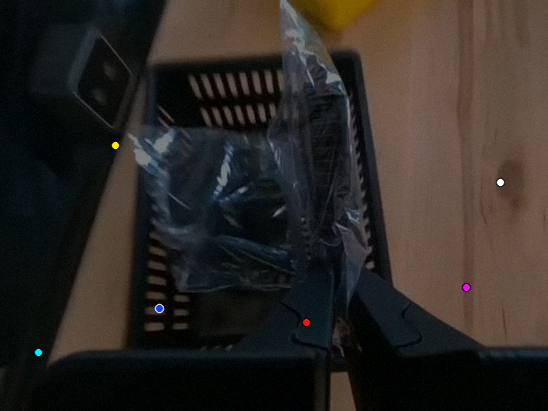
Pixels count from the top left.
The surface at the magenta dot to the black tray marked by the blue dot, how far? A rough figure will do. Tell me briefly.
About 16 centimeters, straight-line.
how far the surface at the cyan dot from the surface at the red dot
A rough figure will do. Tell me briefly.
That's roughly 21 centimeters.
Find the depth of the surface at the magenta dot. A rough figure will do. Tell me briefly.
That's 20 centimeters.
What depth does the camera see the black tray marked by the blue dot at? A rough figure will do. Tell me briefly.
That's 19 centimeters.
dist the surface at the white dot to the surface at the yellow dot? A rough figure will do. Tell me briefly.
My estimate is 24 centimeters.
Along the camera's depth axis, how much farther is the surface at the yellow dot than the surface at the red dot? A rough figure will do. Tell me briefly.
Depth difference is 18 centimeters.
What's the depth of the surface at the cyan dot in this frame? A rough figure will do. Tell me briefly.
Depth: 21 centimeters.
